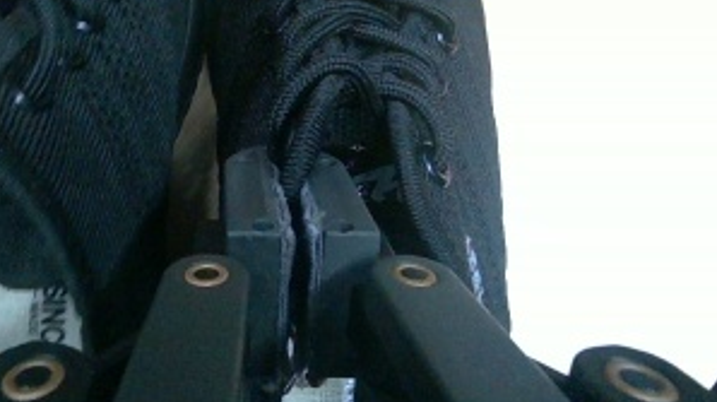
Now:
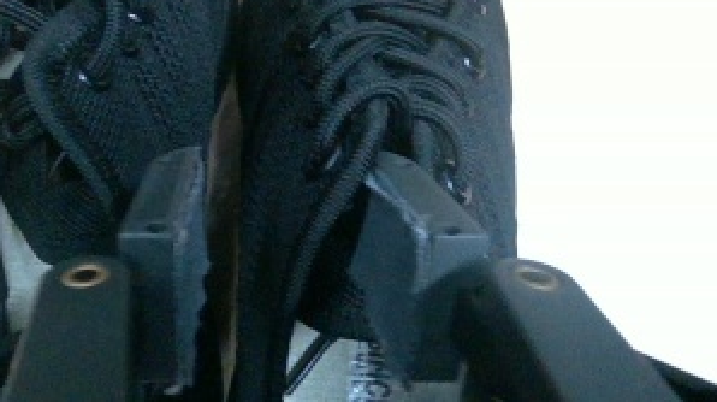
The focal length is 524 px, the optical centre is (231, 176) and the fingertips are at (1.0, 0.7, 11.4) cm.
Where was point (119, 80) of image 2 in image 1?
[63, 97]
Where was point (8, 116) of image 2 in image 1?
out of view
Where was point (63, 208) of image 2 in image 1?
[13, 229]
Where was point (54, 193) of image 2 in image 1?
[2, 214]
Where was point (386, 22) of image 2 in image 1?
out of view
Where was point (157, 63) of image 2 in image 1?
[109, 74]
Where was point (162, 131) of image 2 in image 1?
[114, 147]
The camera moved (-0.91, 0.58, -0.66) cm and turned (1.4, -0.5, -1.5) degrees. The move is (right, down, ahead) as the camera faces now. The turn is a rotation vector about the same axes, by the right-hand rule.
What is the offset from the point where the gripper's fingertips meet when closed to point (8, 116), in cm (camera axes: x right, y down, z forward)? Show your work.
In image 1: out of view, so can't triangulate
Depth by eye ≈ 10.2 cm
Right of the camera = (x − centre x) × depth / focal length = (8 − 231) × 10.2 / 524 = -4.3 cm
Down from the camera = (y − centre y) × depth / focal length = (116 − 176) × 10.2 / 524 = -1.2 cm
From the fingertips = (right, down, depth) − fingertips = (-4.3, -1.2, 10.2) − (1.0, 0.7, 11.4) = (-5.3, -1.9, -1.2) cm
Is that point where the fingertips would close? no
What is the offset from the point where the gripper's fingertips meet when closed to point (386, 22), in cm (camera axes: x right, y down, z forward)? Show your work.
In image 1: out of view, so can't triangulate
Depth by eye ≈ 13.0 cm
Right of the camera = (x − centre x) × depth / focal length = (386 − 231) × 13.0 / 524 = 3.8 cm
Down from the camera = (y − centre y) × depth / focal length = (22 − 176) × 13.0 / 524 = -3.8 cm
From the fingertips = (right, down, depth) − fingertips = (3.8, -3.8, 13.0) − (1.0, 0.7, 11.4) = (2.8, -4.5, 1.6) cm
Is that point where the fingertips would close? no
